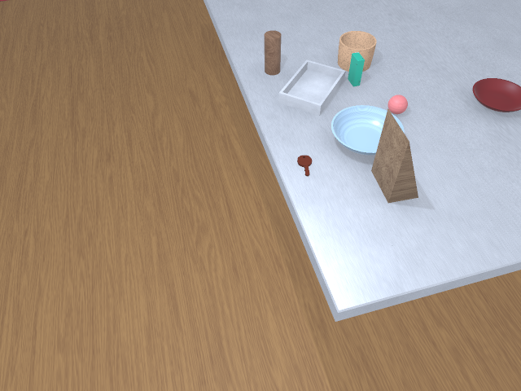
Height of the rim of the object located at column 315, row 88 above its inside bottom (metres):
0.02
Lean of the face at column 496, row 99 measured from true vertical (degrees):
90
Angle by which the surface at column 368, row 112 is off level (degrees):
54
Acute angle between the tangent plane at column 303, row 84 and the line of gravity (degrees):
90
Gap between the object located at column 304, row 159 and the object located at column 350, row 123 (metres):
0.05
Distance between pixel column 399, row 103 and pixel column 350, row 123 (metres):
0.09
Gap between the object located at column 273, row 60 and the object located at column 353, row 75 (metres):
0.13
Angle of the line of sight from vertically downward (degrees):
40
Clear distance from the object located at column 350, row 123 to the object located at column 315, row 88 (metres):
0.04
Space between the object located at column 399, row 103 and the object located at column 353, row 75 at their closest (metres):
0.08
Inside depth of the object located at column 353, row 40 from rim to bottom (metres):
0.05
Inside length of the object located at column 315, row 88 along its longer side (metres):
0.11
